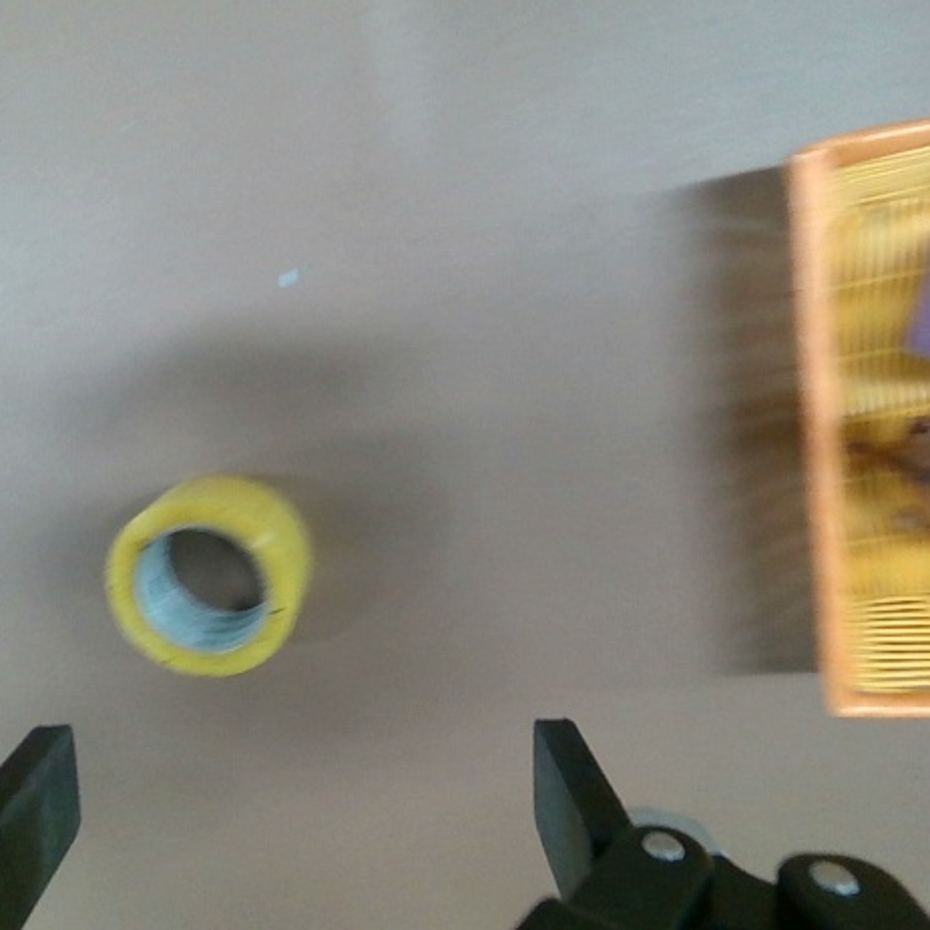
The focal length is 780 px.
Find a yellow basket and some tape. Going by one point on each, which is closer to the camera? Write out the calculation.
Yellow basket: at (906, 643), depth ≈ 40.7 cm
Tape: at (191, 637), depth ≈ 47.3 cm
Depths: 40.7 < 47.3
Closer to the camera: yellow basket
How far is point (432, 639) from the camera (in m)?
0.488
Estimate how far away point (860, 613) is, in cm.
42.7
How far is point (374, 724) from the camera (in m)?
0.509
